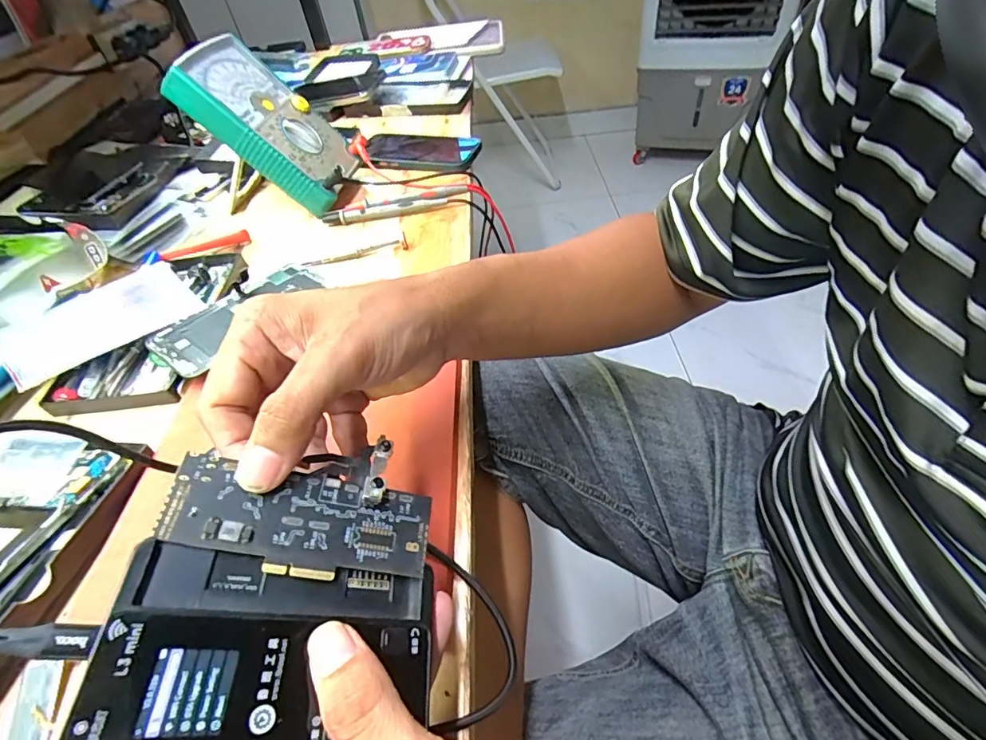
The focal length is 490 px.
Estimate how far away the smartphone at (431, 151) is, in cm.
58.0
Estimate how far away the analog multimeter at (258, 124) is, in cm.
48.6
